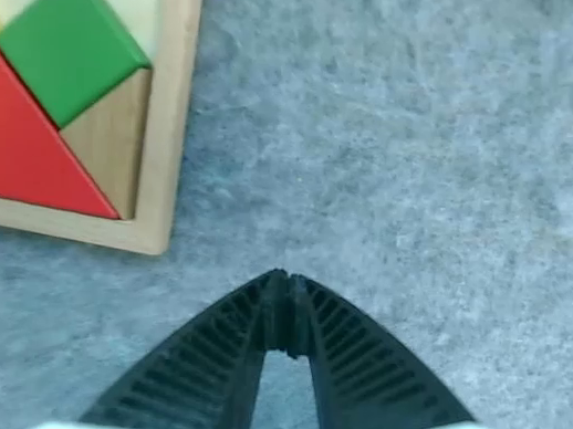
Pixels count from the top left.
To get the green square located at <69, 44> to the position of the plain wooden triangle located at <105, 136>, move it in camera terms 0.9 cm to the right, 2.7 cm down and 0.5 cm forward.
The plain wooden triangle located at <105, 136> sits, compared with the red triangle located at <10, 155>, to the right in the photo.
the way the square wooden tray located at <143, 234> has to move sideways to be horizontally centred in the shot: right.
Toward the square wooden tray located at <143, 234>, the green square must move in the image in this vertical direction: down.
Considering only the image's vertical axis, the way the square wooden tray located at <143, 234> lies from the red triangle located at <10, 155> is down.
